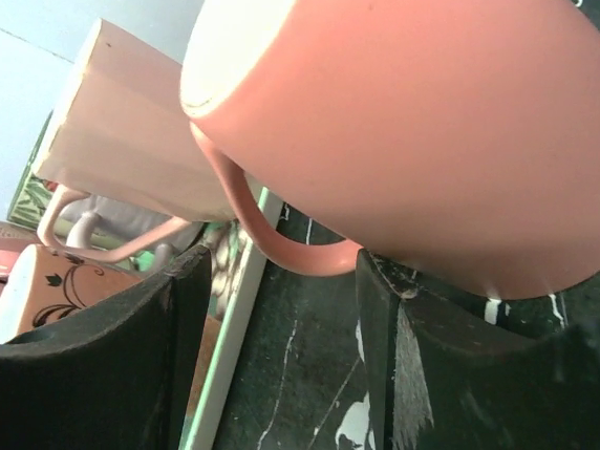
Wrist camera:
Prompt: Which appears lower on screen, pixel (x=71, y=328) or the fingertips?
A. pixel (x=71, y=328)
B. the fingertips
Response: A

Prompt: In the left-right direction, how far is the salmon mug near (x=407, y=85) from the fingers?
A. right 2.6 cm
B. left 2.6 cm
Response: A

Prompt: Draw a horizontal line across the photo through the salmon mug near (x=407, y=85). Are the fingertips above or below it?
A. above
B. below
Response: B

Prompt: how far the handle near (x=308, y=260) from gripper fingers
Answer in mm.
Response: 9 mm

